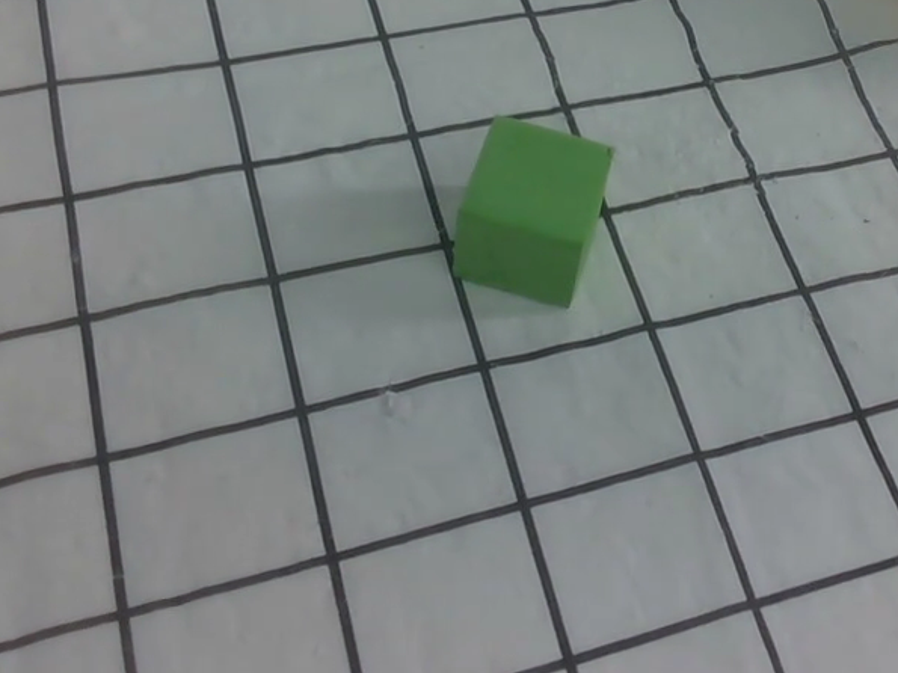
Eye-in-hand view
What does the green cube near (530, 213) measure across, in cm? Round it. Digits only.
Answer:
3
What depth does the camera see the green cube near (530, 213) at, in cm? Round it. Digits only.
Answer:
35
